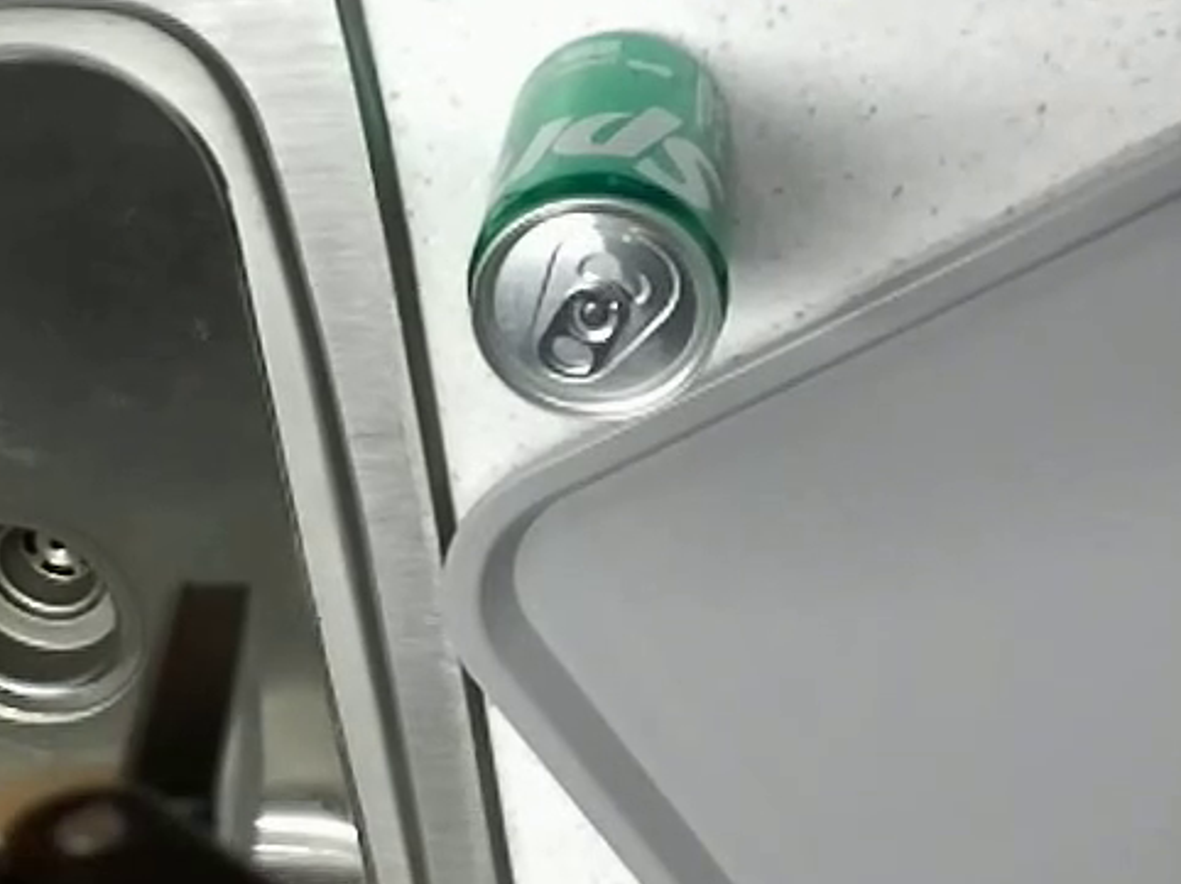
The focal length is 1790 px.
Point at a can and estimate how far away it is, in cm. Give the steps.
Position in the image: (599, 246)
Endpoints: (483, 222), (721, 222)
Apparent size = 721 − 483 = 238 px
Actual size ≈ 5.0 cm
Depth = focal length × actual size / apparent size = 1790 × 5.0 / 238 = 37.6 cm
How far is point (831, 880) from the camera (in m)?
0.59
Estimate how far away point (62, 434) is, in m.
0.72
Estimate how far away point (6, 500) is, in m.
0.74
